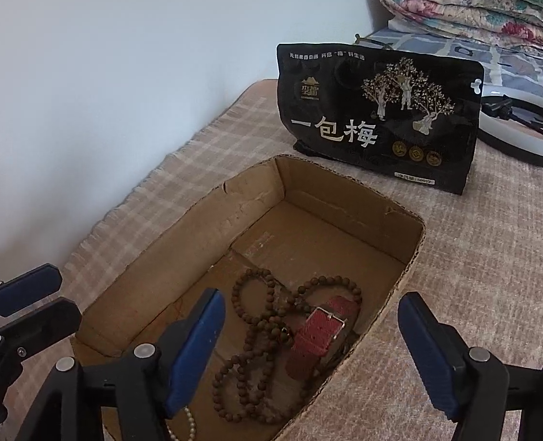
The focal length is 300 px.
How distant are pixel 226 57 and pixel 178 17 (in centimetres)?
13.2

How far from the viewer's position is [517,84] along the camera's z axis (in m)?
0.452

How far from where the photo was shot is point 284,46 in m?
0.305

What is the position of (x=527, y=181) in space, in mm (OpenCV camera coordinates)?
(305, -46, 255)

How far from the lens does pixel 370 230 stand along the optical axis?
0.246m

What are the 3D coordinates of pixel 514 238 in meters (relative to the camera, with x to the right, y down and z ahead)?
(0.234, 0.019, 0.217)

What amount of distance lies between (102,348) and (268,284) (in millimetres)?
169

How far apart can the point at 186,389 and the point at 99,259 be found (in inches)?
13.43

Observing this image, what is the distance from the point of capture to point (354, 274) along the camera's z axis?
0.787 ft

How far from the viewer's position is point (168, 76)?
0.423 m

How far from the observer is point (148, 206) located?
39.0 centimetres

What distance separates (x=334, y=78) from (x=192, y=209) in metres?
0.200

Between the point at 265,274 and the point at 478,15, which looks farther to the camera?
the point at 478,15

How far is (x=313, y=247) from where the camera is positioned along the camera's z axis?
27.0 centimetres

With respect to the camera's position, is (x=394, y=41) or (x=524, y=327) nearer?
(x=524, y=327)

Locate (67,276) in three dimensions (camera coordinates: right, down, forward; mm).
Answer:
(-289, 79, 340)

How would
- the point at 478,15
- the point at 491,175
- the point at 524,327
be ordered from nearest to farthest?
the point at 524,327 < the point at 491,175 < the point at 478,15

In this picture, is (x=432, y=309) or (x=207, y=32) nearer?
(x=432, y=309)

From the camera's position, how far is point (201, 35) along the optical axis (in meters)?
0.434

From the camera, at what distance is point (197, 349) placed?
8.7cm

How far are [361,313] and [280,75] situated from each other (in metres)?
0.283

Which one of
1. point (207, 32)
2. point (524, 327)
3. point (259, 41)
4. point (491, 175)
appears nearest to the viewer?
point (524, 327)

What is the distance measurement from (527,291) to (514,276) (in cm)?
2.0
